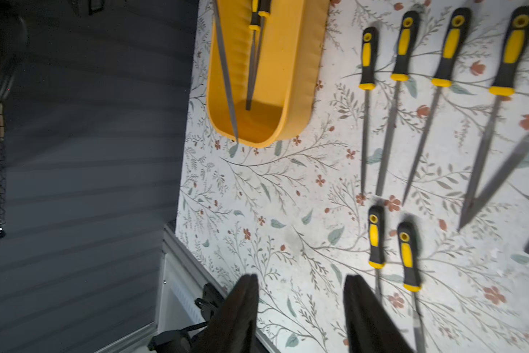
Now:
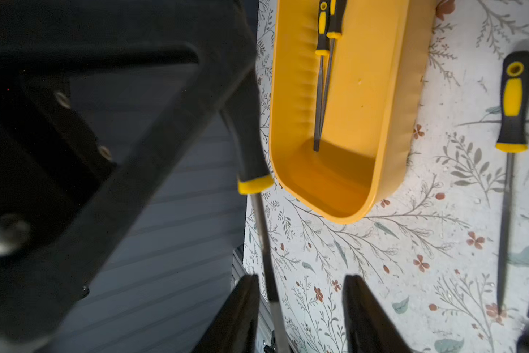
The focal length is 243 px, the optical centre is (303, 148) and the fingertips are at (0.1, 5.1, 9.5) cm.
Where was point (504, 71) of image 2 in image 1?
[362, 39]
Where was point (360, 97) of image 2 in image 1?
[282, 62]
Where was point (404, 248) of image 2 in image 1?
[309, 173]
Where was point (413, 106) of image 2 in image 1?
[314, 64]
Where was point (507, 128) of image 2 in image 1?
[364, 74]
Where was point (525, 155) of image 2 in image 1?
[374, 92]
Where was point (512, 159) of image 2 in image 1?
[368, 95]
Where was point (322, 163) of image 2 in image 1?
[252, 118]
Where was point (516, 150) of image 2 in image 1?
[369, 88]
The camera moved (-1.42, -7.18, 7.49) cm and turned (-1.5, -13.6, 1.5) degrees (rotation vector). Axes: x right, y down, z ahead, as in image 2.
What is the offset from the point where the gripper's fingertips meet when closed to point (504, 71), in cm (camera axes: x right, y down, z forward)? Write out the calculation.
Match in image 1: (362, 39)
Lens distortion: small
Without the rotation = (362, 39) rotated by (1.5, 13.6, -1.5) degrees = (426, 18)
Parallax in x = 426 - 504 = -78 px
Pixels from centre = 426 - 303 = 123 px
Depth = (focal length · move right - pixels from centre · move ahead) / parallax = (243 · (-1.42) - 123 · 7.49) / (-78) = (-345.06 - 921.27) / (-78) = -1266.33 / (-78) = 16.2 cm
Right of the camera ≈ 13.5 cm
Down from the camera ≈ -4.8 cm
From the fingertips = (right, down, depth) - fingertips = (13.5, -4.8, 16.2) - (0.1, 5.1, 9.5) = (13.4, -9.9, 6.7) cm
Would the fingertips close on that exact spot? no
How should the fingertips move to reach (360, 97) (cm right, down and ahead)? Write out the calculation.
Match in image 1: (282, 62)
Lens distortion: small, but non-square pixels can throw off triangulation
Depth by eye ≈ 27.5 cm
Right of the camera ≈ 6.5 cm
Down from the camera ≈ -5.4 cm
From the fingertips = (right, down, depth) - fingertips = (6.5, -5.4, 27.5) - (0.1, 5.1, 9.5) = (6.4, -10.5, 18.0) cm
Would the fingertips close on that exact spot? no
